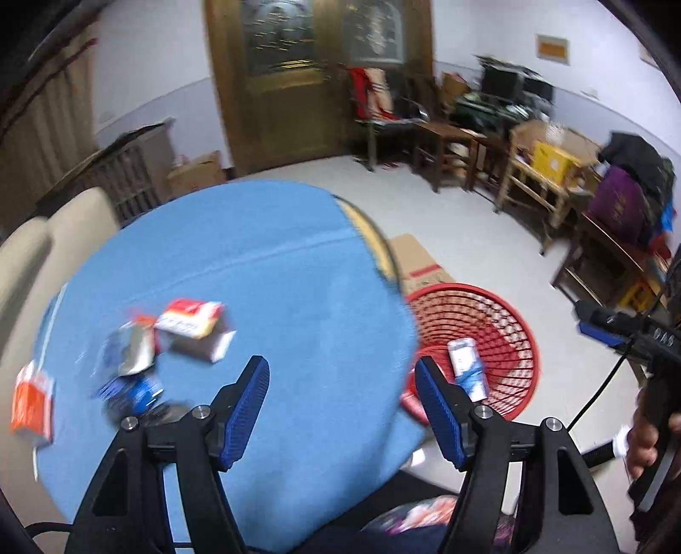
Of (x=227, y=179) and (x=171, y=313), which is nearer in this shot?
(x=171, y=313)

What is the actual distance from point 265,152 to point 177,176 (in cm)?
99.3

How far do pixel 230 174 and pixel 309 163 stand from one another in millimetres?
862

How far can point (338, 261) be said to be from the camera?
38.8 cm

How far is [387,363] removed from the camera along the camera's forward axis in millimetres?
277

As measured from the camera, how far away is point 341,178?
7.040ft

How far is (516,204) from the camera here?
1.64 metres

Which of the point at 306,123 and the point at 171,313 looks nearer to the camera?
the point at 171,313

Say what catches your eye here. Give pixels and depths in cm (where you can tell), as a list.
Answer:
- silver wrapper [134, 353]: 26.8 cm
- orange packet [31, 402]
- blue wrapper [128, 392]: 23.9 cm
- wooden door [297, 76]: 188.0 cm
- red-and-white carton [192, 326]: 28.0 cm

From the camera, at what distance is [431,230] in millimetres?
1522

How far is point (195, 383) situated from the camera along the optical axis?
278mm

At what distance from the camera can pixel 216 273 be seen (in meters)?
0.40

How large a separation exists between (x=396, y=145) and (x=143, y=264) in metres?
2.81

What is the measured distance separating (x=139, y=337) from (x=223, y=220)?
1.082 feet

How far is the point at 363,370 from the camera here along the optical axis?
274mm

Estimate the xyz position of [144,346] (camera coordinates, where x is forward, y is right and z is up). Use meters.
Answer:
(0.273, -0.259, -0.072)

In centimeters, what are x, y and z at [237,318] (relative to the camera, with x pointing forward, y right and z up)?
(33.8, -13.8, -3.5)

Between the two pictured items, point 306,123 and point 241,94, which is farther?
point 306,123
